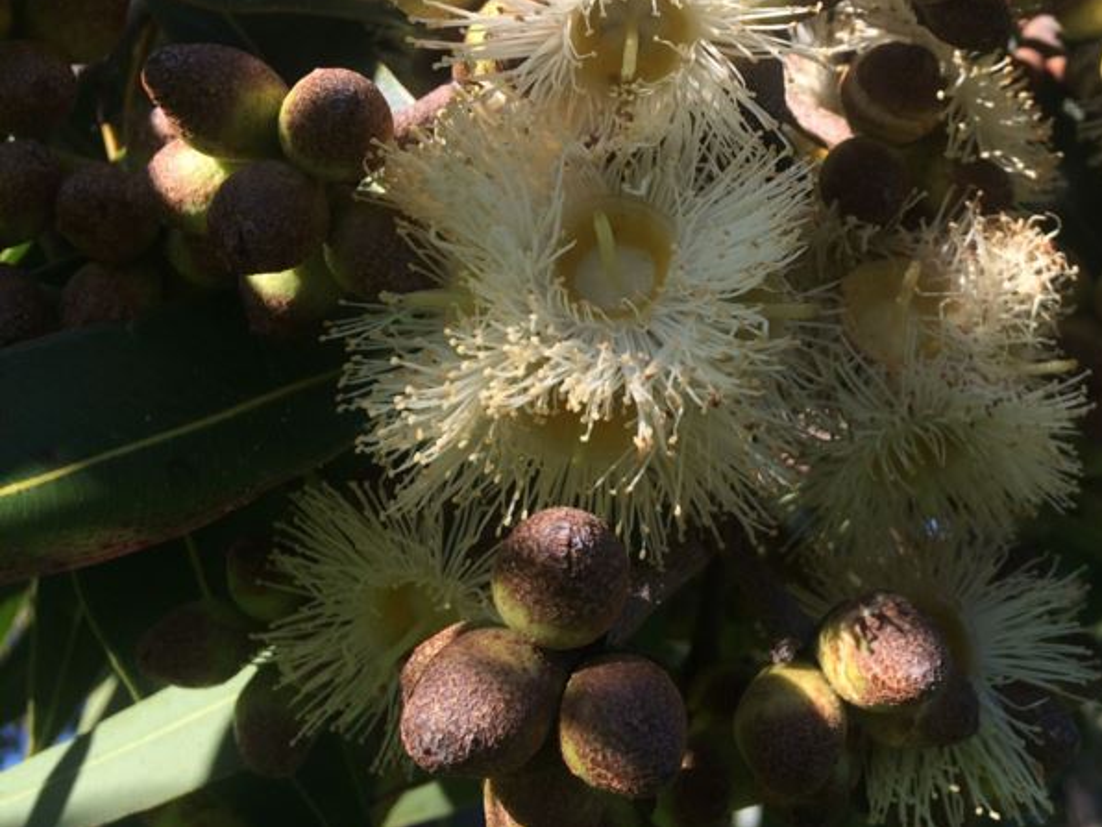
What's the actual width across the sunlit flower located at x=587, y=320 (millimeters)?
It's about 38 mm across.

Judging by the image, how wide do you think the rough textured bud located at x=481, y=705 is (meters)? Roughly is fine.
0.01 m

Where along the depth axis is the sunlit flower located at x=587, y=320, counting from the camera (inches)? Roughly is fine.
Maybe 9 in.

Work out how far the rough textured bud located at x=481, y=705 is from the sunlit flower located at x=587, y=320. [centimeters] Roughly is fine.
It's about 4 cm.

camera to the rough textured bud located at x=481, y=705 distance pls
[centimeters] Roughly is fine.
I'd estimate 20 cm.

